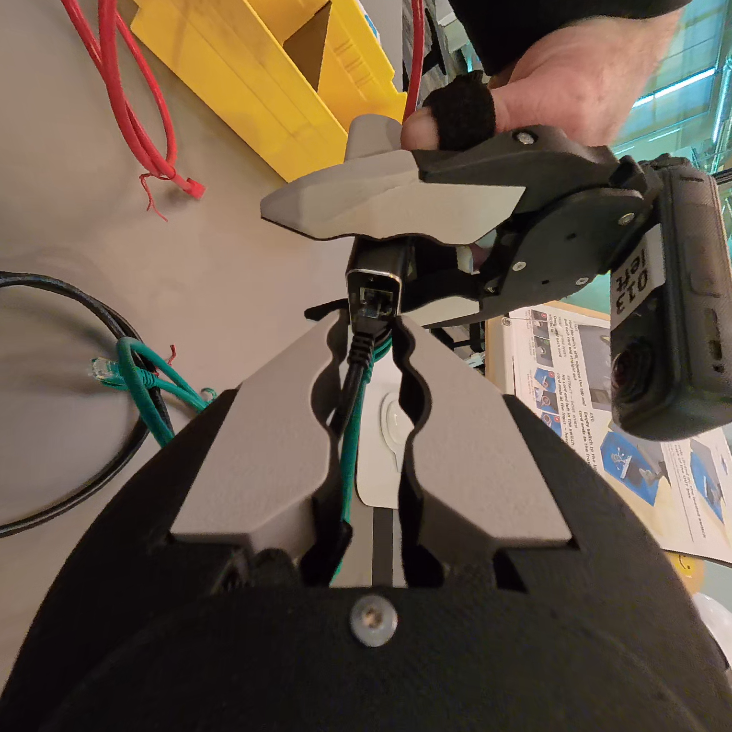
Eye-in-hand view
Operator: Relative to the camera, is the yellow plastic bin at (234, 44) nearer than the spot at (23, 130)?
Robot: No.
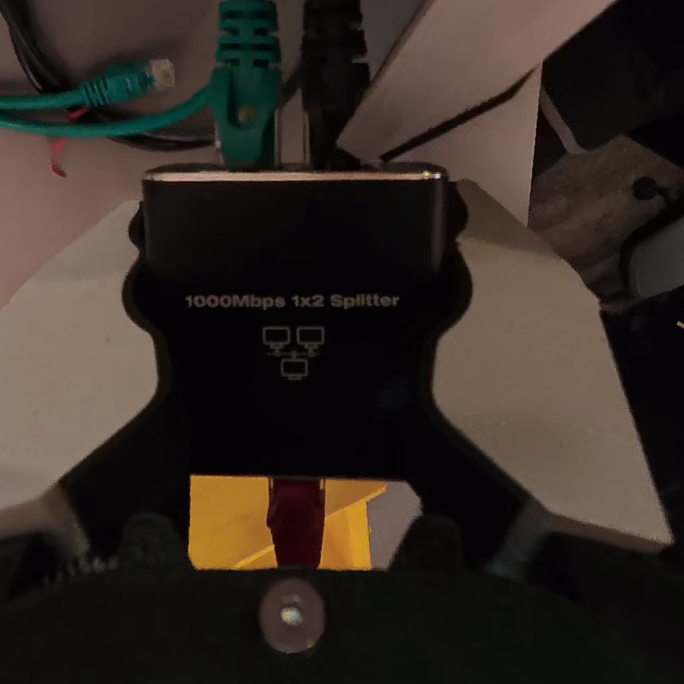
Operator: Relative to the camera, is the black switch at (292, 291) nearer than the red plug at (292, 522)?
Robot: Yes.
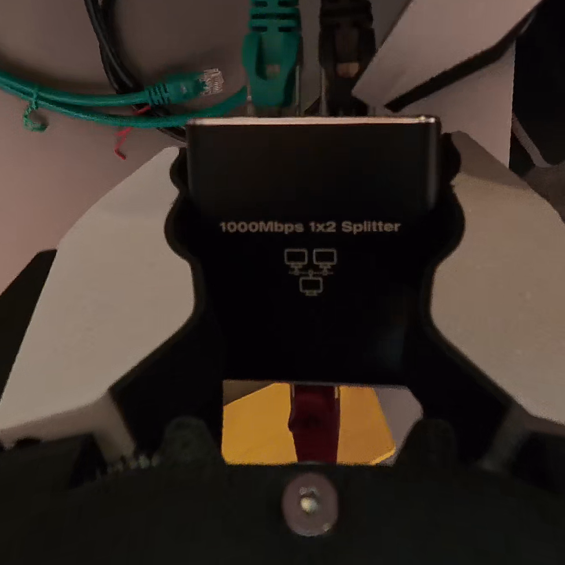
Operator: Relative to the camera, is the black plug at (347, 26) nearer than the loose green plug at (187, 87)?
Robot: Yes.
